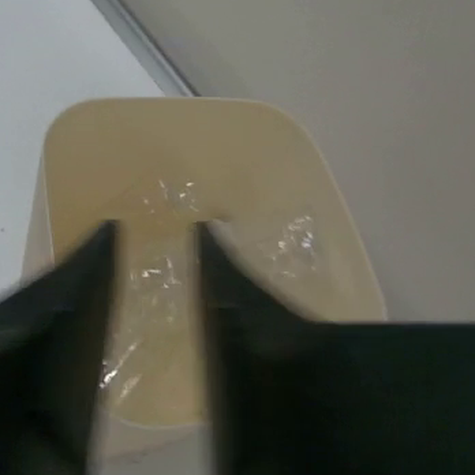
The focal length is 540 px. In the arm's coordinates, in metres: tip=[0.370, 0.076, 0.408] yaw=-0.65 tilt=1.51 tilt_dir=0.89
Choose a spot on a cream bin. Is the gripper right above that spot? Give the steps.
Cream bin: at (179, 113)
Going straight down, the gripper lands at: (9, 446)
Error right in the picture ≈ 0.059 m
Error up in the picture ≈ 0.178 m
Picture right, in the arm's axes = (cos(yaw), sin(yaw)) = (cos(-0.65), sin(-0.65)) = (0.796, -0.605)
Picture up, in the arm's axes = (-sin(yaw), cos(yaw)) = (0.605, 0.796)
Move = error right × picture right + error up × picture up = 0.059 × (0.796, -0.605) + 0.178 × (0.605, 0.796) = (0.155, 0.106) m
Goal = tip + move = (0.370, 0.076) + (0.155, 0.106) = (0.525, 0.182) m
Distance to move = √(0.155² + 0.106²) = 0.188 m
Lined up (within 0.02 m)? 0.188 ≥ 0.02, so no
